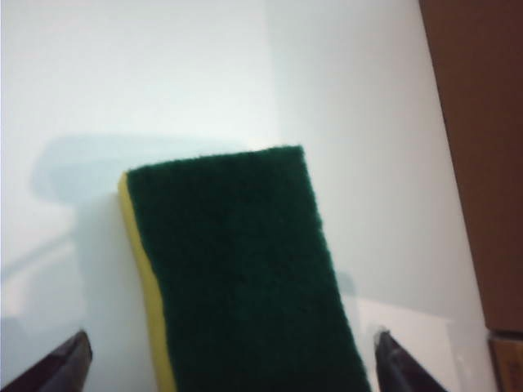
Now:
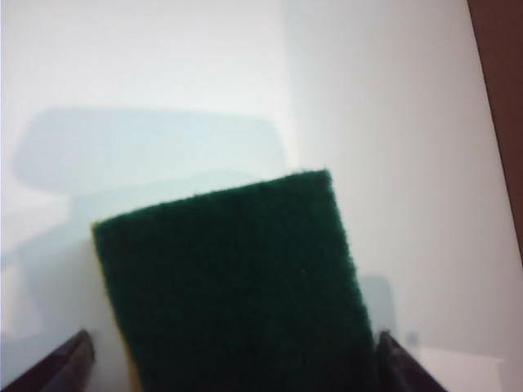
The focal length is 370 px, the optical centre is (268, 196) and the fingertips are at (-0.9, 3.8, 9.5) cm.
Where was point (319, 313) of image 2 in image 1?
[290, 249]
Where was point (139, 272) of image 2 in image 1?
[159, 207]
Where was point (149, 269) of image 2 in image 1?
[166, 205]
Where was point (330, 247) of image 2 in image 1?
[302, 204]
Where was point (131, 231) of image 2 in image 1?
[154, 178]
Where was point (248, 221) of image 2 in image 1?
[240, 179]
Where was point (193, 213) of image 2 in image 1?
[199, 170]
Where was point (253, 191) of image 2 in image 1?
[244, 157]
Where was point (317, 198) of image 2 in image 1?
[292, 166]
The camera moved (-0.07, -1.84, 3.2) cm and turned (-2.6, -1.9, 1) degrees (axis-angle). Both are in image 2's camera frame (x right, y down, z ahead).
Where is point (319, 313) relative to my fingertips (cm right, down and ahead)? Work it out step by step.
Match in image 1: (290, 249)
Lens distortion: small
Corrected for the turn = (290, 249) rotated by (2.6, 1.9, -1) degrees = (303, 232)
Shift in y = 232 - 313 = -81 px
Pixels from centre = 232 - 196 = 36 px
Depth = (focal length × move down - pixels from centre × move ahead) / shift = (370 × (-1.84) - 36 × 3.2) / (-81) = (-680.8 - 115.2) / (-81) = -796 / (-81) = 9.8 cm
Right of the camera = (x - centre x) × depth / focal length = (319 - 268) × 9.8 / 370 = 1.4 cm
Down from the camera = (y - centre y) × depth / focal length = (313 - 196) × 9.8 / 370 = 3.1 cm
Offset = (right, down, depth) - fingertips = (1.4, 3.1, 9.8) - (-0.9, 3.8, 9.5) = (2.3, -0.7, 0.3) cm
Between the fingers? maybe
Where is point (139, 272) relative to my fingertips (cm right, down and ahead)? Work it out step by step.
Match in image 1: (159, 207)
Lens distortion: small
Corrected for the turn = (159, 207) rotated by (2.6, 1.9, -1) degrees = (172, 192)
Shift in y = 192 - 272 = -80 px
Pixels from centre = 192 - 196 = -4 px
Depth = (focal length × move down - pixels from centre × move ahead) / shift = (370 × (-1.84) - (-4) × 3.2) / (-80) = (-680.8 - (-12.8)) / (-80) = -668 / (-80) = 8.3 cm
Right of the camera = (x - centre x) × depth / focal length = (139 - 268) × 8.3 / 370 = -2.9 cm
Down from the camera = (y - centre y) × depth / focal length = (272 - 196) × 8.3 / 370 = 1.7 cm
Offset = (right, down, depth) - fingertips = (-2.9, 1.7, 8.3) - (-0.9, 3.8, 9.5) = (-2.0, -2.1, -1.2) cm
Between the fingers? no
